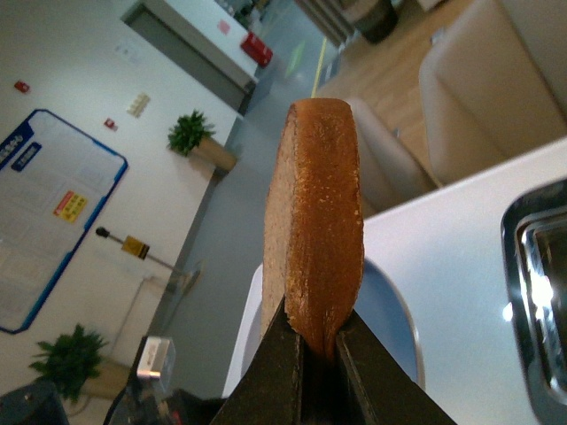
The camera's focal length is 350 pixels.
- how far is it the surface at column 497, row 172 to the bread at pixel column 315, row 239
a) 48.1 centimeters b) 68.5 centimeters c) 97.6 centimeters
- b)
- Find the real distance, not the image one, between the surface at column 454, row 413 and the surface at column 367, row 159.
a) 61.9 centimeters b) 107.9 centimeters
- a)
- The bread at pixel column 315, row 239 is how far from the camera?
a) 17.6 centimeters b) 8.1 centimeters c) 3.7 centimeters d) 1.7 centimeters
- b)
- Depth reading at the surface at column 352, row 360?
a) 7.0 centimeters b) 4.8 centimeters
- a)
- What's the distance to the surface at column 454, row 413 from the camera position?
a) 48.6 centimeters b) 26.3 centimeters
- a)
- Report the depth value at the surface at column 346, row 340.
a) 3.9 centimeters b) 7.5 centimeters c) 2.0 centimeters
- b)
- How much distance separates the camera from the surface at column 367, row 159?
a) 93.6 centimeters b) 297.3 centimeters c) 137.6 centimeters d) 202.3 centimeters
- a)
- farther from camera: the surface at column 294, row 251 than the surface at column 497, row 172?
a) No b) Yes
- a)
